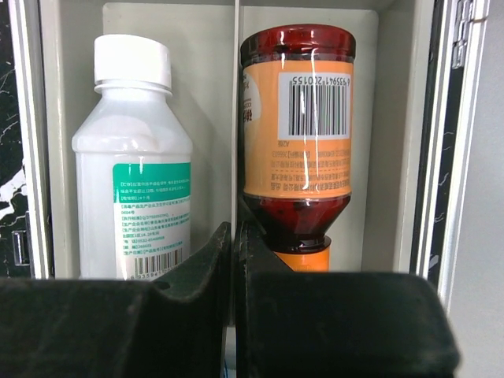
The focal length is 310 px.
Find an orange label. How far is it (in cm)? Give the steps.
Position in the image: (296, 100)
Opposite edges: (298, 61), (298, 198)
Size in pixels = 198 − 61 = 137 px
Actual size ≈ 4.8 cm
Depth = focal length × actual size / size in pixels = 310 × 4.8 / 137 = 10.9 cm
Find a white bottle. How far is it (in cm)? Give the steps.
Position in the image: (131, 146)
Opposite edges: (76, 157), (190, 157)
Size in pixels = 190 − 76 = 114 px
Actual size ≈ 4.2 cm
Depth = focal length × actual size / size in pixels = 310 × 4.2 / 114 = 11.4 cm
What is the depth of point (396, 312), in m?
0.032
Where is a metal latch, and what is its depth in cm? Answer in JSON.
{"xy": [459, 51], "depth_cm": 12.7}
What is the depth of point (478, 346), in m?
0.264
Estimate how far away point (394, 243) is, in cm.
13.3
